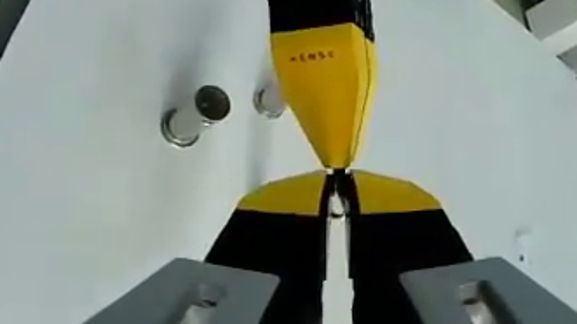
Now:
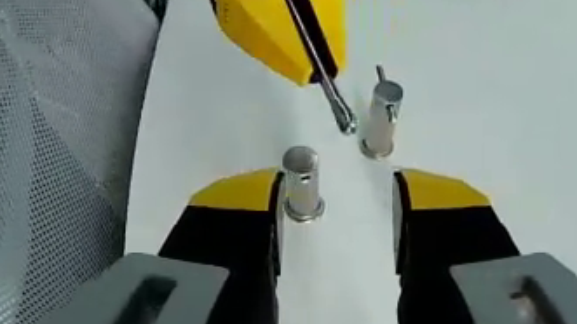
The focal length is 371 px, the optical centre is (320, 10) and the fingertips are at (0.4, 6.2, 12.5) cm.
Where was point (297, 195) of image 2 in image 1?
[182, 123]
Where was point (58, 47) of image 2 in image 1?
out of view
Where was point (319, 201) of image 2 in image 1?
[197, 135]
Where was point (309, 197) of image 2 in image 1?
[195, 129]
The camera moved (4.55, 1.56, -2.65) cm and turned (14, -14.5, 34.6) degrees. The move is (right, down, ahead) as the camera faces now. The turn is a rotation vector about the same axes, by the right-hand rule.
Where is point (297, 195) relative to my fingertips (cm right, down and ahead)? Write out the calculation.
Match in image 1: (182, 123)
Lens distortion: noticeable, but triangulation still works here
With the camera's turn undone = (182, 123) rotated by (-14, 14.5, -34.6) degrees = (389, 259)
Shift in x = 389 - 297 = 92 px
Pixels from centre = 389 - 320 = 69 px
Depth = (focal length * move right - pixels from centre * move ahead) / shift = (371 * 4.55 - 69 * (-2.65)) / 92 = (1688.05 - (-182.85)) / 92 = 1870.9 / 92 = 20.3 cm
Right of the camera ~ -1.4 cm
Down from the camera ~ 11.2 cm
From the fingertips = (right, down, depth) - fingertips = (-1.4, 11.2, 20.3) - (0.4, 6.2, 12.5) = (-1.8, 5.0, 7.8) cm
Between the fingers? no
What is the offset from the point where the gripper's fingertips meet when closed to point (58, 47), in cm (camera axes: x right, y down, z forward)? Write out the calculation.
Match in image 1: out of view, so can't triangulate
Depth ~ 25.6 cm
Right of the camera ~ -22.2 cm
Down from the camera ~ 3.2 cm
From the fingertips = (right, down, depth) - fingertips = (-22.2, 3.2, 25.6) - (0.4, 6.2, 12.5) = (-22.6, -3.0, 13.1) cm
Between the fingers? no
